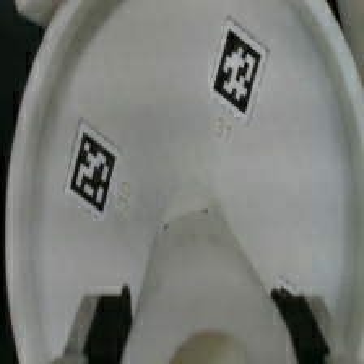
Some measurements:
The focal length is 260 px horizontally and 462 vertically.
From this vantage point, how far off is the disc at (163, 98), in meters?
Looks like 0.146 meters.
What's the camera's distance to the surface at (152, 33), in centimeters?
The depth is 14.3 centimeters.
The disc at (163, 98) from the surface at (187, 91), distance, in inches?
Looks like 0.6 inches.
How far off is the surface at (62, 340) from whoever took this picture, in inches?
Around 6.1 inches.
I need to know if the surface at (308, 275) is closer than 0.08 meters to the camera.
no
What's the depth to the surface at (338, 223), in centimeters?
It's roughly 14.6 centimeters from the lens.
